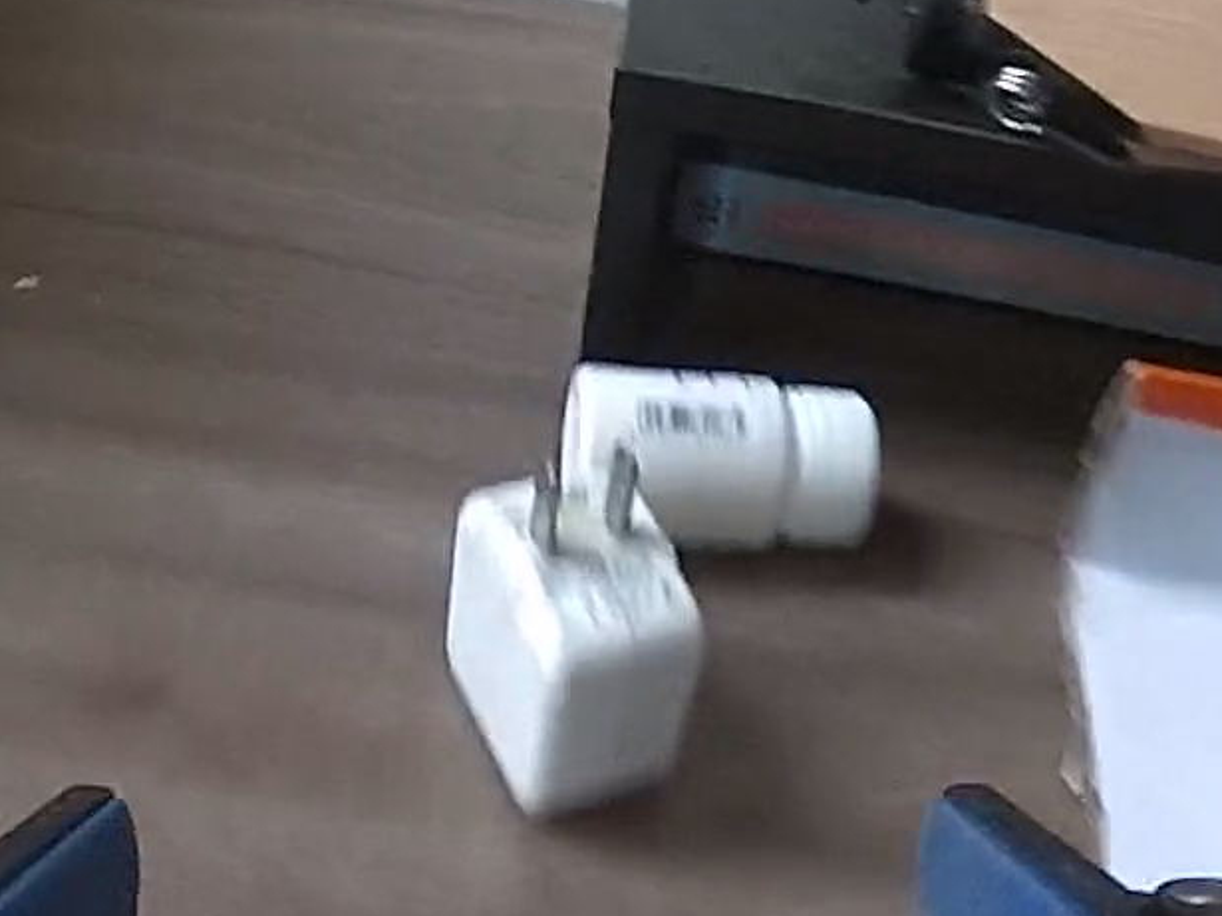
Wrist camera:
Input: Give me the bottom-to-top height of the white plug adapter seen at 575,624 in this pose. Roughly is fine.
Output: Approximately 0.04 m.
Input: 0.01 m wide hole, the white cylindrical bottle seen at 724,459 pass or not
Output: No.
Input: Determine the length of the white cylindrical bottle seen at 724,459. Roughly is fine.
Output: Approximately 0.06 m.
